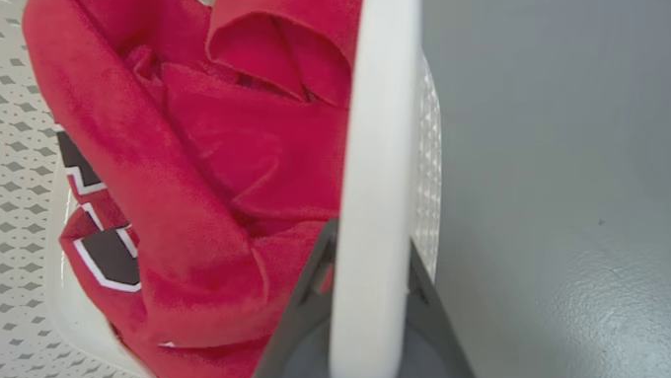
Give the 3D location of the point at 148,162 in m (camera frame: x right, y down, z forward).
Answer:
(-0.063, -0.009, 0.164)

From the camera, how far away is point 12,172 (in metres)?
0.268

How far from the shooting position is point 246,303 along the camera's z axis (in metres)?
0.160

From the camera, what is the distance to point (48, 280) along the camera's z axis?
27.3cm

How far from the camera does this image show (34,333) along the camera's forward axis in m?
0.260

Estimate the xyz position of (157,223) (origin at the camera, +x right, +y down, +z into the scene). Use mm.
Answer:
(-59, 12, 163)

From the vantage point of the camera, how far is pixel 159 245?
0.164 metres

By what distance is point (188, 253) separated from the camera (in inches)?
6.34

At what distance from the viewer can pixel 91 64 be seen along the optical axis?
0.166m

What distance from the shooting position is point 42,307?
10.53 inches

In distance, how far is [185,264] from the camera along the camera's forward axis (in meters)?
0.163
